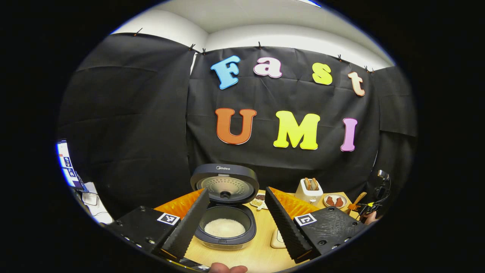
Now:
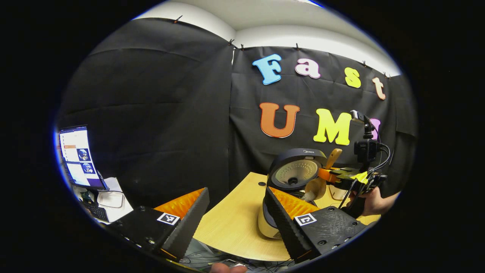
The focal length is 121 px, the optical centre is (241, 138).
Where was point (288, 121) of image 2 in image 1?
[245, 126]
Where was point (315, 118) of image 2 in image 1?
[275, 121]
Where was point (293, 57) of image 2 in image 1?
[254, 57]
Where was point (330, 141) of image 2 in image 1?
[294, 146]
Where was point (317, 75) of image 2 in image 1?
[278, 74]
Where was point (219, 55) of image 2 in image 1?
[176, 63]
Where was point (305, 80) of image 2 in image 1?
[264, 80]
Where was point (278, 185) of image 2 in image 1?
[213, 198]
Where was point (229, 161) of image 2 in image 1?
[191, 168]
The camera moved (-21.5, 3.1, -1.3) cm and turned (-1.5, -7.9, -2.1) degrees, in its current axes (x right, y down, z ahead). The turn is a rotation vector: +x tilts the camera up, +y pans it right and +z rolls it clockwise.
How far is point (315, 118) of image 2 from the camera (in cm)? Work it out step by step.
Same point in image 1: (275, 121)
Lens distortion: too large to triangulate
Estimated depth ~ 79.3 cm
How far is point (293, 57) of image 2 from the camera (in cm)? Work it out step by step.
Same point in image 1: (254, 57)
Lens distortion: too large to triangulate
Estimated depth ~ 75.0 cm
